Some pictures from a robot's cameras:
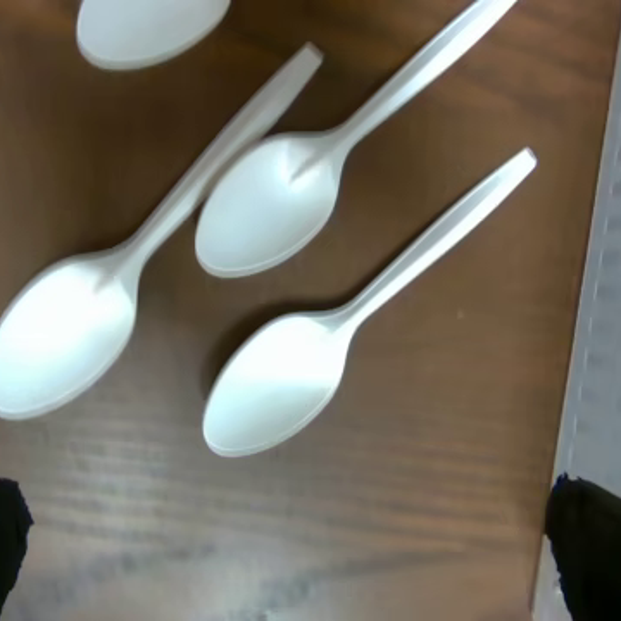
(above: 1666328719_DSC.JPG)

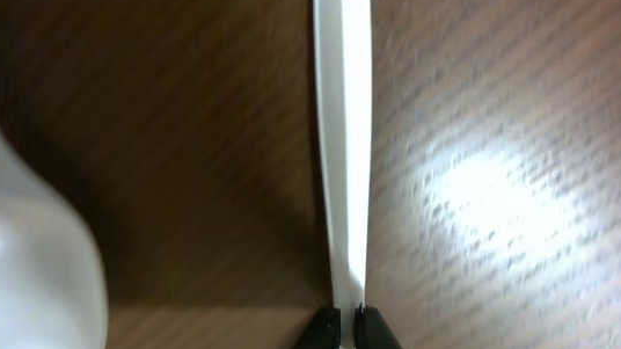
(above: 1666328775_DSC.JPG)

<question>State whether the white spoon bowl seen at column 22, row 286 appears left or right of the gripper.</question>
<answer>left</answer>
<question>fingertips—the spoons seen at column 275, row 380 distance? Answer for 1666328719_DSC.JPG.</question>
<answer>4.3 inches</answer>
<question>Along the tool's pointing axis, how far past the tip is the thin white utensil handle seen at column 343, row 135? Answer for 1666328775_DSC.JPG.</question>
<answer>0.4 inches</answer>
